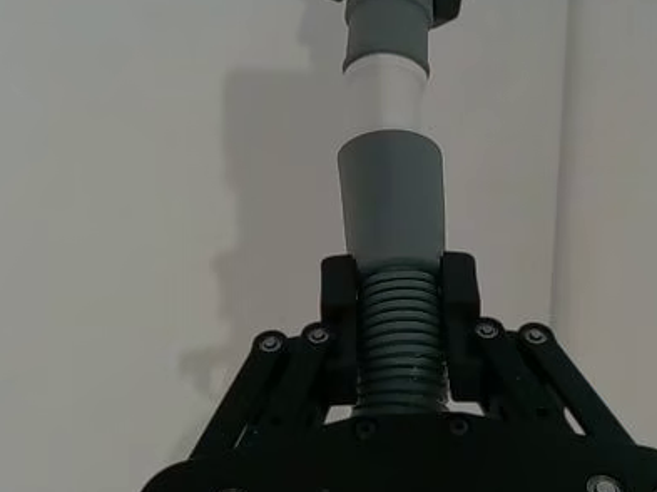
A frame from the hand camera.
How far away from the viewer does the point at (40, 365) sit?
28.1 centimetres
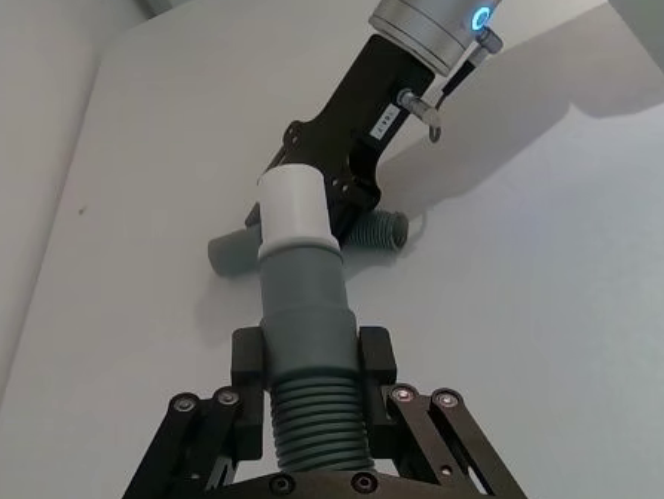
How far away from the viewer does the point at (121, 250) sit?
41.8 centimetres
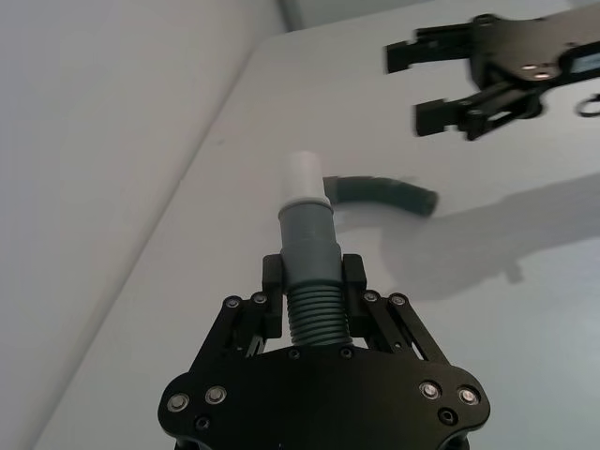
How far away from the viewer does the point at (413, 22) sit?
62.4 centimetres
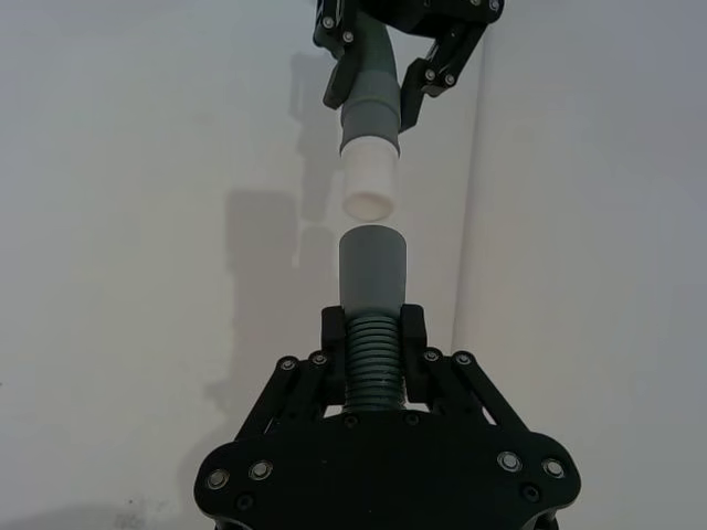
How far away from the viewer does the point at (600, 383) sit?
35.2 centimetres
